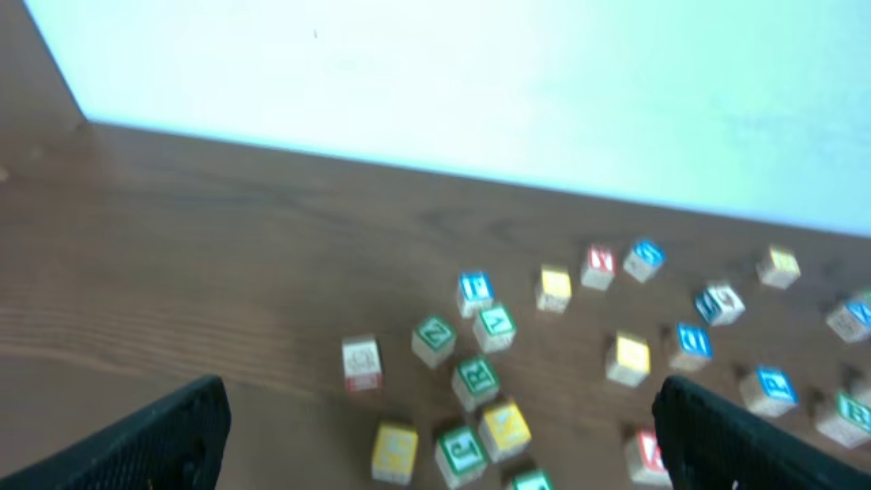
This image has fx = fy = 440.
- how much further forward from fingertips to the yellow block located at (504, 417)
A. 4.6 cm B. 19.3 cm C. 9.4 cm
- B
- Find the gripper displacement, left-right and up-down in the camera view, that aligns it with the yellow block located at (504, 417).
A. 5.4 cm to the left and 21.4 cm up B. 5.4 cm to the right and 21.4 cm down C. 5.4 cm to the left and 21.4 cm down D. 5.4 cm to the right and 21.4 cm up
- B
